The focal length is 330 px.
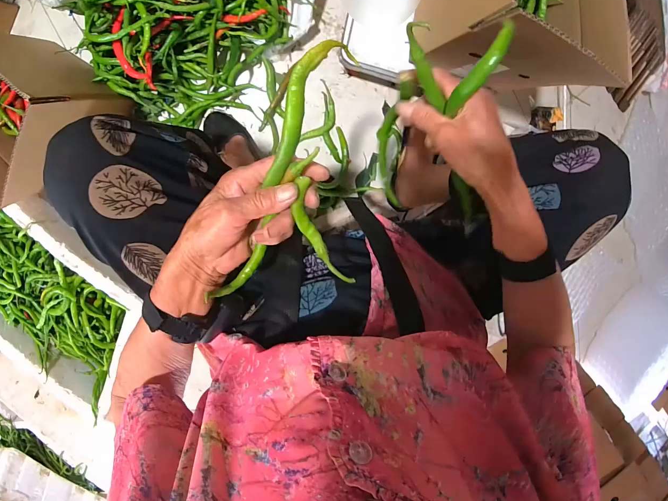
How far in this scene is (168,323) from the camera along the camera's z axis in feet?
0.916

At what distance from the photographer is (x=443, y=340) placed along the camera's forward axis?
0.898 ft

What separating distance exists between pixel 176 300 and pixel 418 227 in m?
0.292

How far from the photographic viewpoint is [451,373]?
237 millimetres

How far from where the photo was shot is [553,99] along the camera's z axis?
617mm

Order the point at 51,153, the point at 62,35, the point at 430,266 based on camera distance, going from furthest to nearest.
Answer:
the point at 62,35 > the point at 430,266 > the point at 51,153

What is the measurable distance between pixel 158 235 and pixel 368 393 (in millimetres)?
228

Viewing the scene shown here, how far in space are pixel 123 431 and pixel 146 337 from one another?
0.102 m

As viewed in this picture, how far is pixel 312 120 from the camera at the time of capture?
605 mm

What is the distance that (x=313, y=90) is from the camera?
23.14 inches

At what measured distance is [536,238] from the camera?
244 mm

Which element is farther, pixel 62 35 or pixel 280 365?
pixel 62 35

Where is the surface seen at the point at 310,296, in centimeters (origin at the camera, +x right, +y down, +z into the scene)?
(-2.4, 4.8, 34.2)

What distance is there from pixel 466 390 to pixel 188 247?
256 millimetres

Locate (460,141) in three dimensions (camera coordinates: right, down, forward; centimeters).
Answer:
(10.2, -8.2, 23.5)

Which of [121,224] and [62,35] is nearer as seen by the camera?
[121,224]

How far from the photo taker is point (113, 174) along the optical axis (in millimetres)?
222

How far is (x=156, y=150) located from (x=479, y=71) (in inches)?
11.24

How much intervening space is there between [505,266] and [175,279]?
364 mm

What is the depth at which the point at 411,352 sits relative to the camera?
0.255 meters

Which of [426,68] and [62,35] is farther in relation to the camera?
[62,35]

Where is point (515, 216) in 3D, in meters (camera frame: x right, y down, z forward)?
(0.147, -0.024, 0.236)

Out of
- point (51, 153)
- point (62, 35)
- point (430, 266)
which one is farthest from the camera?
point (62, 35)
